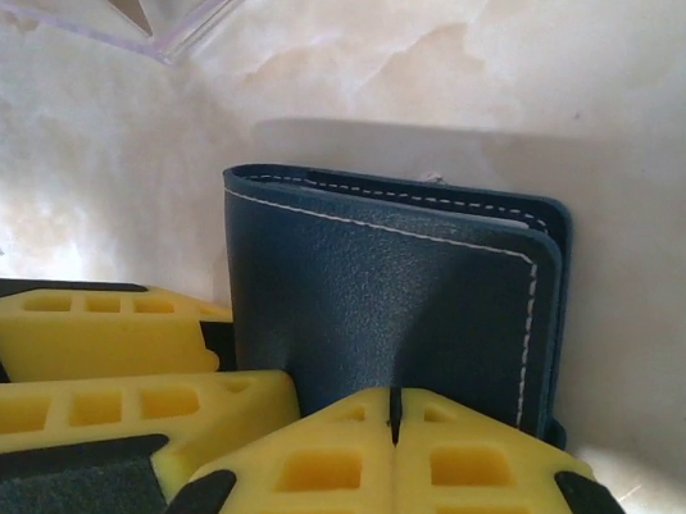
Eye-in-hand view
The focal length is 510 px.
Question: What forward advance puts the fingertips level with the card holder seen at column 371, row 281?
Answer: 0.011 m

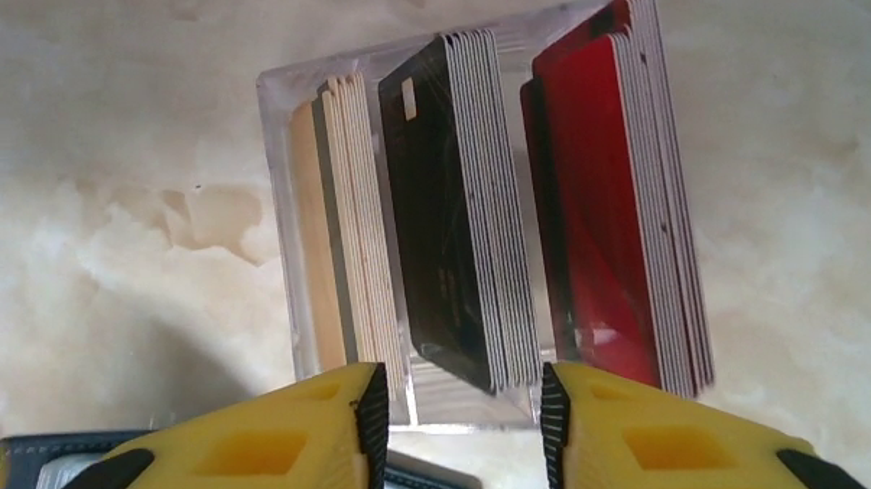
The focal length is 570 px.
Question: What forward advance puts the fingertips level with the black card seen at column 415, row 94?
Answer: 0.074 m

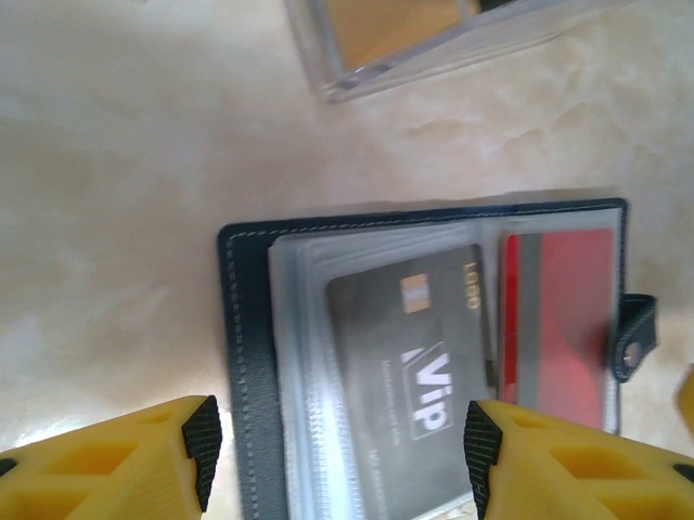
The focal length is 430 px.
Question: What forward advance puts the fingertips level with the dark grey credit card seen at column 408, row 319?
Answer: 0.040 m

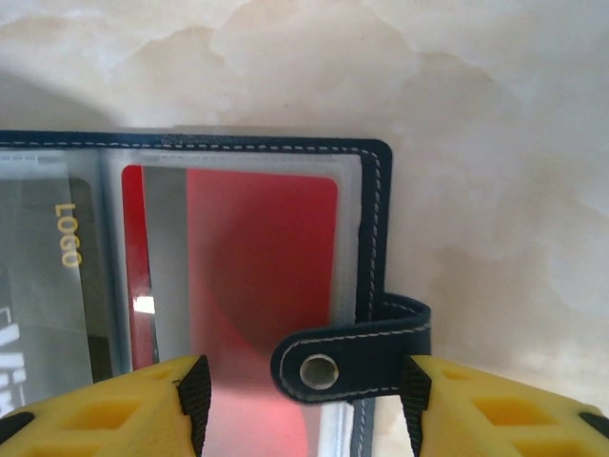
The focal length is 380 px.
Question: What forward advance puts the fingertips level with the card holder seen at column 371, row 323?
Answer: 0.006 m

